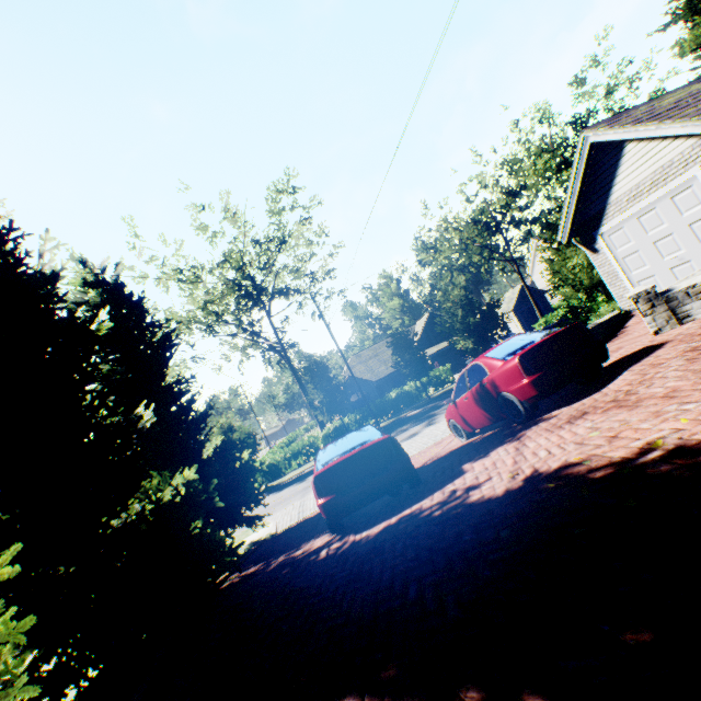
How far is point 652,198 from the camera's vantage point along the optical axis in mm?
10305

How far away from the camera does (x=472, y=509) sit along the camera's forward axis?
405 centimetres

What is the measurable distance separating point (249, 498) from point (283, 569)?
6272mm

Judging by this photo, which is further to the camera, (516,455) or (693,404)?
(516,455)

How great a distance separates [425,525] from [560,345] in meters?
4.10

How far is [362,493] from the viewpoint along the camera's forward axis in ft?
19.5

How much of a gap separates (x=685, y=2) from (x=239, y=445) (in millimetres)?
31074

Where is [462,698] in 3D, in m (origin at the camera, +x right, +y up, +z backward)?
(0.60, -1.85, -1.87)

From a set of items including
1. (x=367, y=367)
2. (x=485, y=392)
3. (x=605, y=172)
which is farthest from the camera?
(x=367, y=367)

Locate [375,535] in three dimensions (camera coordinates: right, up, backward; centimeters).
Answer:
(36, -272, -516)

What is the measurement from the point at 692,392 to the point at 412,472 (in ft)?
12.9

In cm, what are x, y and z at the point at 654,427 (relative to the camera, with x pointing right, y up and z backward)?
(306, -78, -353)

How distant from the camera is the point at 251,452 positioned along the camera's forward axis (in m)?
25.9

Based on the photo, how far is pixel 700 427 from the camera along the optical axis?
3.13m

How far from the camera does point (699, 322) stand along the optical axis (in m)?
6.13

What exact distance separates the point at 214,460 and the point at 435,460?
7.79 m

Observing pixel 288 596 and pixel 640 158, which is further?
pixel 640 158

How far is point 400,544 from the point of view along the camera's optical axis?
424cm

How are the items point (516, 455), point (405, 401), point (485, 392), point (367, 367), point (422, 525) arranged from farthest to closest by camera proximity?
point (367, 367)
point (405, 401)
point (485, 392)
point (516, 455)
point (422, 525)

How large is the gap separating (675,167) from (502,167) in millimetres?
39357

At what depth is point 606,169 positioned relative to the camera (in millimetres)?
11094

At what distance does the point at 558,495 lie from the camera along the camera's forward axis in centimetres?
323

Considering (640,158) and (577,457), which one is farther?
(640,158)
